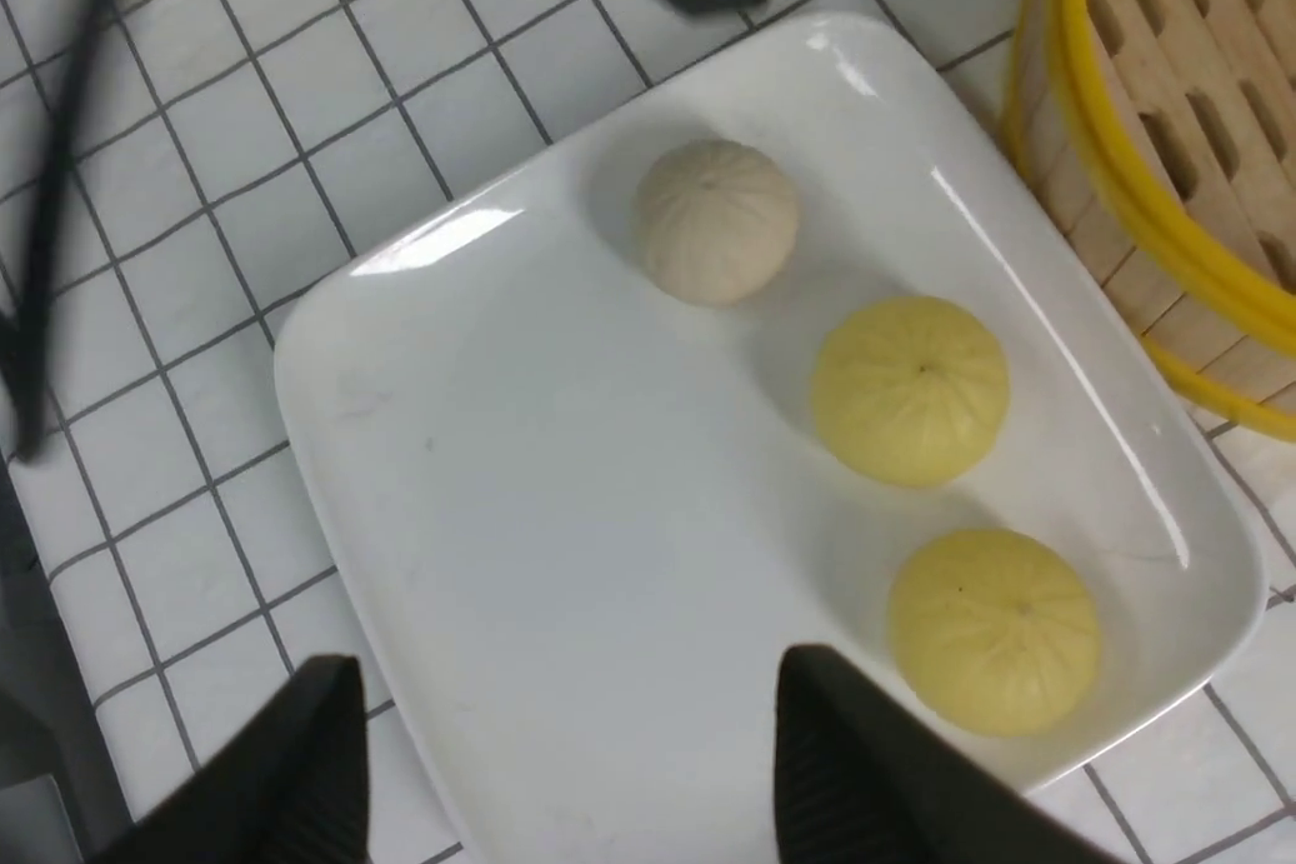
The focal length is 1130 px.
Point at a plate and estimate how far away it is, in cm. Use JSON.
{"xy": [571, 533], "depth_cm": 37.0}
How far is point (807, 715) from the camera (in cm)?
10.5
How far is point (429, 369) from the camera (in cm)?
39.2
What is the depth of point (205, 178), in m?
0.441
